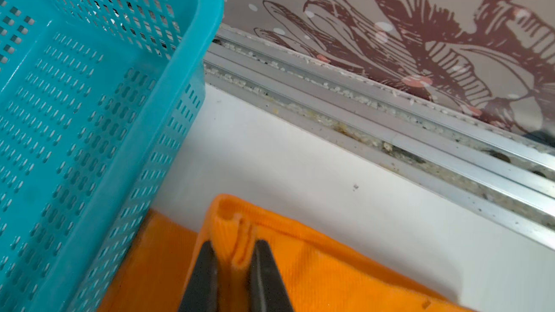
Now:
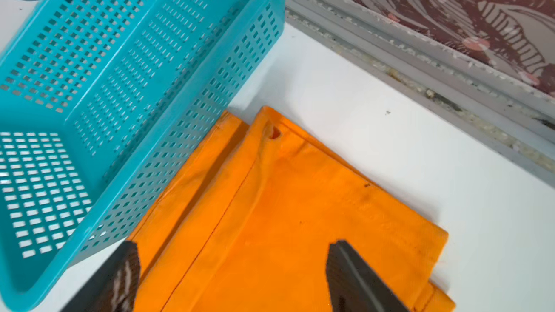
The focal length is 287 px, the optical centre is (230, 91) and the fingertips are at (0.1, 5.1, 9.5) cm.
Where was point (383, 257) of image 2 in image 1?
out of view
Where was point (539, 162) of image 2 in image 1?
[514, 208]
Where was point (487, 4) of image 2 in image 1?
[436, 44]
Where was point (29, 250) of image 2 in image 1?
out of view
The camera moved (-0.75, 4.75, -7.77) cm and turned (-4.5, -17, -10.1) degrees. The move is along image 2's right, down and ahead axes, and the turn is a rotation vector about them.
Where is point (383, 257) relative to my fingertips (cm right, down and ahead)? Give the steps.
Same point in image 1: out of view, so can't triangulate
Depth by eye ≈ 21.4 cm
Right of the camera ≈ 11.5 cm
Down from the camera ≈ 11.6 cm
From the fingertips = (right, down, depth) − fingertips = (11.5, 11.6, 21.4) − (0.1, 5.1, 9.5) = (11.4, 6.5, 11.9) cm
Between the fingers? no
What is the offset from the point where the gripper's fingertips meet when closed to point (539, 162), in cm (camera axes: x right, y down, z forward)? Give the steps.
Same point in image 1: (514, 208)
Lens distortion: small
With the camera's turn undone = (514, 208) rotated by (4.5, 17, 10.1) degrees = (697, 304)
Shift in x = 697 − 539 = 158 px
Pixels from centre = 697 − 230 = 467 px
Depth = (focal length × move right − pixels from centre × move ahead) ÷ shift = (287 × (-0.75) − 467 × (-7.77)) ÷ 158 = (-215.25 − (-3628.59)) ÷ 158 = 3413.34 ÷ 158 = 21.6 cm
Right of the camera ≈ 23.4 cm
Down from the camera ≈ 5.0 cm
From the fingertips = (right, down, depth) − fingertips = (23.4, 5.0, 21.6) − (0.1, 5.1, 9.5) = (23.3, -0.1, 12.1) cm
Between the fingers? no
